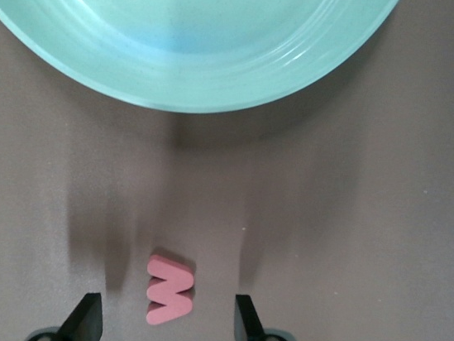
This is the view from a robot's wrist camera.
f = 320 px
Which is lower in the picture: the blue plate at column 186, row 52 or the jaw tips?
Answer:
the jaw tips
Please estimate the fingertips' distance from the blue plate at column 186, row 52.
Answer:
126 millimeters
